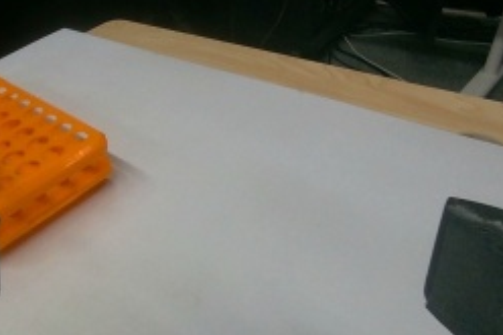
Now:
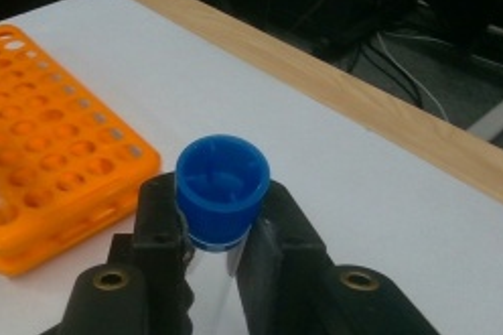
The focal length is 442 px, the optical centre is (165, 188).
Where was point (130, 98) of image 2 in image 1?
[88, 108]
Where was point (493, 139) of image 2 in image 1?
hidden
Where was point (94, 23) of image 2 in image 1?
[53, 58]
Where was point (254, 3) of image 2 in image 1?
[220, 31]
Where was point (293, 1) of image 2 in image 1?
[255, 22]
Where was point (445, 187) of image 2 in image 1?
[372, 122]
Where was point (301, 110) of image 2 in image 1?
[239, 88]
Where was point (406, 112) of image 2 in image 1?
[340, 75]
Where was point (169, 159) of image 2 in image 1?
[124, 147]
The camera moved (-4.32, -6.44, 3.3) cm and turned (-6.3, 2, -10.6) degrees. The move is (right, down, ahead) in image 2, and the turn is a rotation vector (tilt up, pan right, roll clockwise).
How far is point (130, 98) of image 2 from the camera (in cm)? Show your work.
Same point in image 1: (88, 108)
Lens distortion: small
With the camera's turn undone = (88, 108) rotated by (6.3, -2, 10.6) degrees = (91, 41)
Shift in y = 41 − 98 = -57 px
Pixels from centre = 41 − 188 = -147 px
Depth = (focal length × move down − pixels from centre × move ahead) ÷ shift = (442 × (-6.44) − (-147) × 3.3) ÷ (-57) = (-2846.48 − (-485.1)) ÷ (-57) = -2361.38 ÷ (-57) = 41.4 cm
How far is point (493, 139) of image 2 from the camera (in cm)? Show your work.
Same point in image 1: hidden, so can't triangulate
Depth by eye ≈ 131.9 cm
